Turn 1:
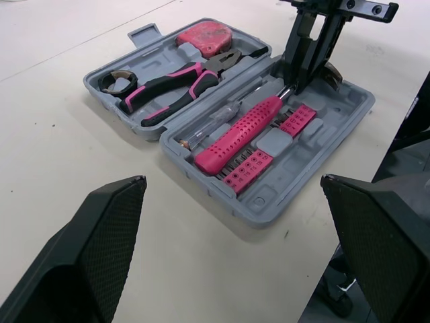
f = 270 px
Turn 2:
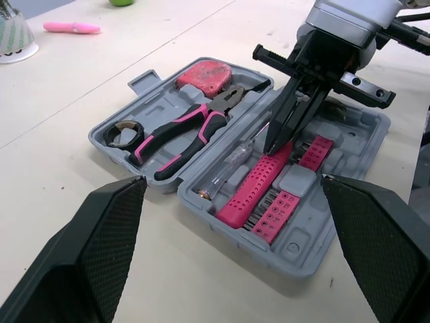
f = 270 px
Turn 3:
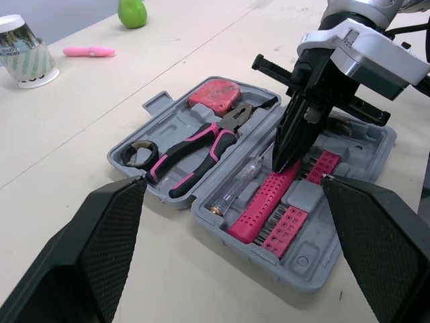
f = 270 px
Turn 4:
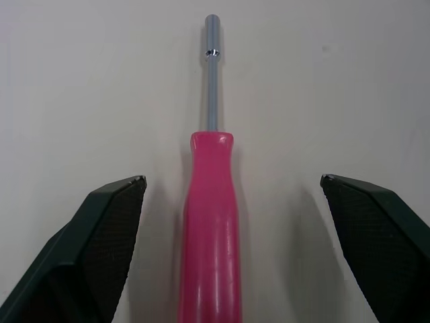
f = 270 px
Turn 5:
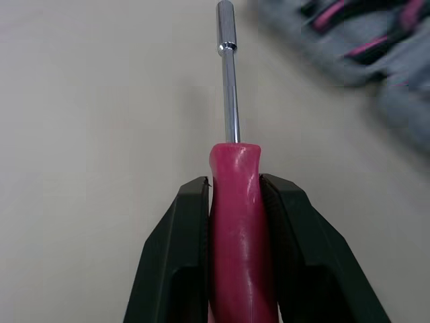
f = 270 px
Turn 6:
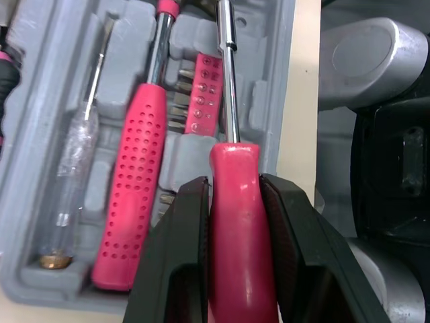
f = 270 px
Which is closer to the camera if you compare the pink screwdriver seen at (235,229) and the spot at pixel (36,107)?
the pink screwdriver seen at (235,229)
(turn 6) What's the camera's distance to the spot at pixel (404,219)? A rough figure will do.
approximately 227 millimetres
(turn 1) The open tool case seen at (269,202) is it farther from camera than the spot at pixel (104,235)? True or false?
true
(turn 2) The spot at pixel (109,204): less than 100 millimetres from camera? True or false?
true
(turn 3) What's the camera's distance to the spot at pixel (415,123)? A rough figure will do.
approximately 297 millimetres
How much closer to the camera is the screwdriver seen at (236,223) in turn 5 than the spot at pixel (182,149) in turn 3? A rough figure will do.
214 millimetres
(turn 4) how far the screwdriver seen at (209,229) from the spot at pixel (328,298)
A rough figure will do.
approximately 50 millimetres
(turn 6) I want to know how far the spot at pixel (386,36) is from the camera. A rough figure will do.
approximately 244 millimetres
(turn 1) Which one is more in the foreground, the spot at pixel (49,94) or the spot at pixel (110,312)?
the spot at pixel (110,312)
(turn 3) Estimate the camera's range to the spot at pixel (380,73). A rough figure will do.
approximately 152 millimetres
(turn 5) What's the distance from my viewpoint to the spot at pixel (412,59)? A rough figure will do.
approximately 175 millimetres
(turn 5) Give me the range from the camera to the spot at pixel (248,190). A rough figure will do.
approximately 81 millimetres
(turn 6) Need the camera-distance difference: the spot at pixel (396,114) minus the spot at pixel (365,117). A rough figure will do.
approximately -51 millimetres
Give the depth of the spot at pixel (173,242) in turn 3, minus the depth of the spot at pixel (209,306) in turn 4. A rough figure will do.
148 millimetres
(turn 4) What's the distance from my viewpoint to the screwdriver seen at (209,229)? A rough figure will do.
approximately 92 millimetres
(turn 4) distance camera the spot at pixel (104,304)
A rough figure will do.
approximately 65 millimetres
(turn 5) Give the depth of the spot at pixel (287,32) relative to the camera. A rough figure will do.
approximately 195 millimetres
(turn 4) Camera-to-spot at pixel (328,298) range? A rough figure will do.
approximately 94 millimetres
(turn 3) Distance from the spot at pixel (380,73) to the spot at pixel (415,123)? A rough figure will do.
approximately 196 millimetres
